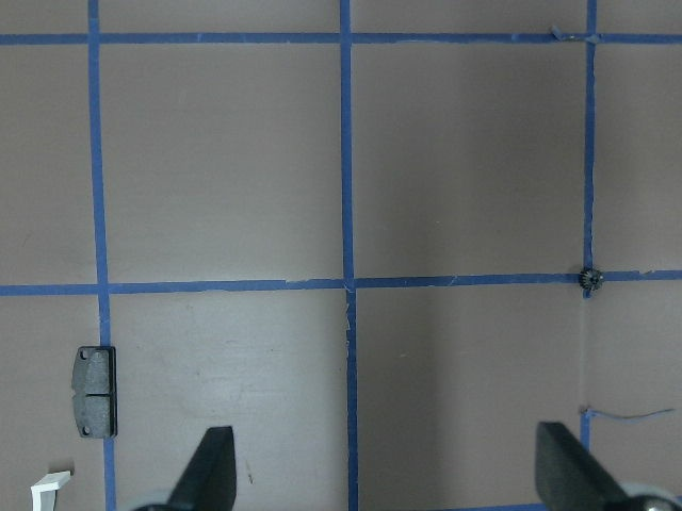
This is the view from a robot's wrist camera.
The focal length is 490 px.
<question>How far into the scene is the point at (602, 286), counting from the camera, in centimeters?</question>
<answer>approximately 50.5 centimeters</answer>
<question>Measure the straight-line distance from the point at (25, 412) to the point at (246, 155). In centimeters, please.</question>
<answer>approximately 33.2 centimeters</answer>
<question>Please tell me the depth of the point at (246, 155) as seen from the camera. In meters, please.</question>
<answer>approximately 0.480 meters</answer>
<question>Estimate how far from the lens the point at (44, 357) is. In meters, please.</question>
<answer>approximately 0.481 meters</answer>
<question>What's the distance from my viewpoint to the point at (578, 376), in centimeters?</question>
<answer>approximately 50.8 centimeters</answer>
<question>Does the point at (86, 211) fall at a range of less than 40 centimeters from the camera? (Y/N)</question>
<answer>N</answer>
